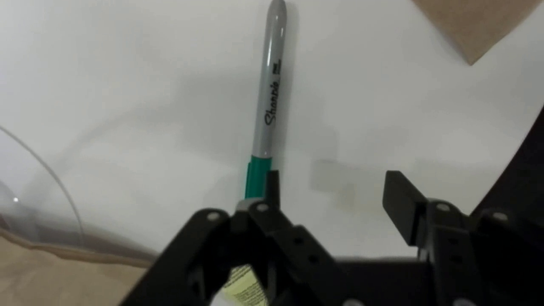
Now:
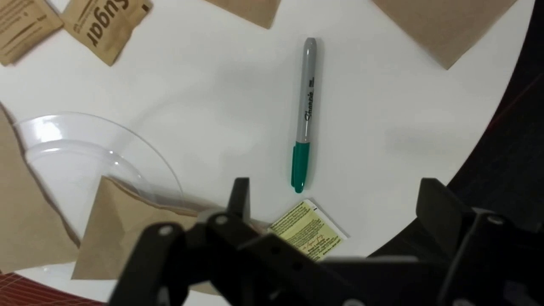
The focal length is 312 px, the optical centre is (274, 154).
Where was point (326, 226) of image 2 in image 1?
hidden
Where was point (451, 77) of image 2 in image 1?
[475, 78]
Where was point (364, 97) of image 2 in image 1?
[352, 96]
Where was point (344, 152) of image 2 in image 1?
[321, 174]
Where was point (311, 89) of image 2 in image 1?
[276, 78]
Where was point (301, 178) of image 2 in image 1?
hidden
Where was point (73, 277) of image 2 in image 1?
out of view
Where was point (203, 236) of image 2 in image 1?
on the gripper
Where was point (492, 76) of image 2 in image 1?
[530, 79]
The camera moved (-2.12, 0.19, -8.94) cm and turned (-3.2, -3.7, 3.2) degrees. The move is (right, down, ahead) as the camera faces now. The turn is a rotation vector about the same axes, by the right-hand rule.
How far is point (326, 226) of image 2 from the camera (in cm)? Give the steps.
Same point in image 1: hidden, so can't triangulate
Estimated depth ~ 31.2 cm
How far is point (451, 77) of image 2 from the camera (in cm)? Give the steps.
Same point in image 1: (475, 78)
Lens distortion: small
Corrected for the turn = (475, 78) rotated by (3.2, 3.7, -3.2) degrees = (503, 43)
Parallax in x = 503 - 451 = 52 px
Pixels from centre = 503 - 274 = 229 px
Depth = (focal length * move right - pixels from centre * move ahead) / parallax = (312 * (-2.12) - 229 * (-8.94)) / 52 = (-661.44 - (-2047.26)) / 52 = 1385.82 / 52 = 26.7 cm
